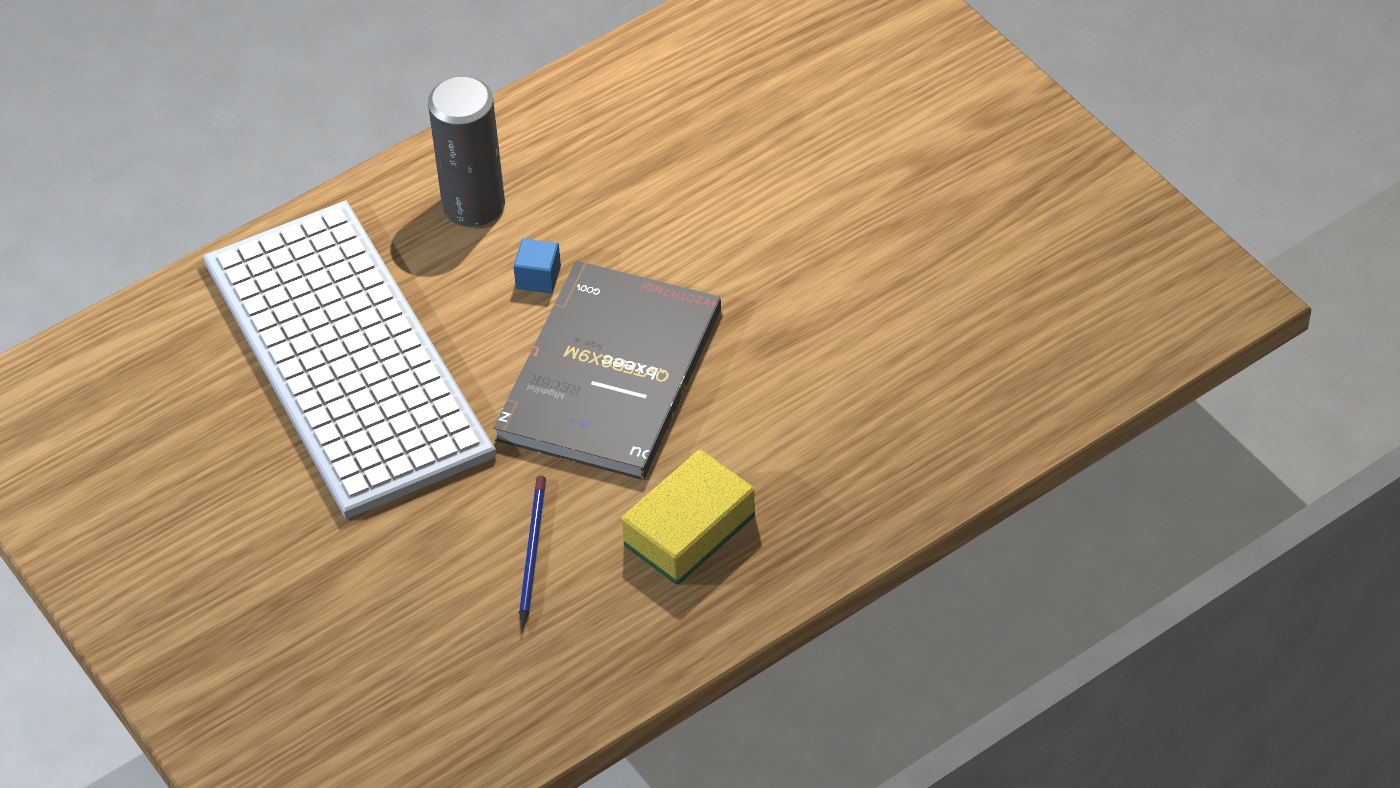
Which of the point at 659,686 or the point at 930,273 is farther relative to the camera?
the point at 930,273

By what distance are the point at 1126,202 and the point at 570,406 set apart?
511 mm

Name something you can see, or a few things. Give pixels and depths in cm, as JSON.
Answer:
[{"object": "keyboard", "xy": [348, 359], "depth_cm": 255.8}, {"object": "block", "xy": [537, 266], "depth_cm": 259.6}]

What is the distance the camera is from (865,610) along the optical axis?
3.26 metres

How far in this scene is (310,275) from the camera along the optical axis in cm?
261.6

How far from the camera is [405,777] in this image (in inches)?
91.76

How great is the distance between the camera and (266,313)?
102.02 inches

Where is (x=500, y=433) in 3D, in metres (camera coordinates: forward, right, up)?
(2.517, -0.158, -0.031)

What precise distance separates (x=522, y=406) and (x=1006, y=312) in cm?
40.5

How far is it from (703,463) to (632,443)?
70 millimetres

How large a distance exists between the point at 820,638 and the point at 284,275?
0.85 meters

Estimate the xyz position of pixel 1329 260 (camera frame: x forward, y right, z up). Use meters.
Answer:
(3.534, 0.701, 0.149)

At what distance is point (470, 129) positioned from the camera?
8.430 ft

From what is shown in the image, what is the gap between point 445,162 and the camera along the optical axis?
260.6 cm

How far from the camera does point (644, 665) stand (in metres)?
2.39

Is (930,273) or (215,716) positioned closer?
(215,716)

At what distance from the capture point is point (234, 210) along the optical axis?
11.902 feet
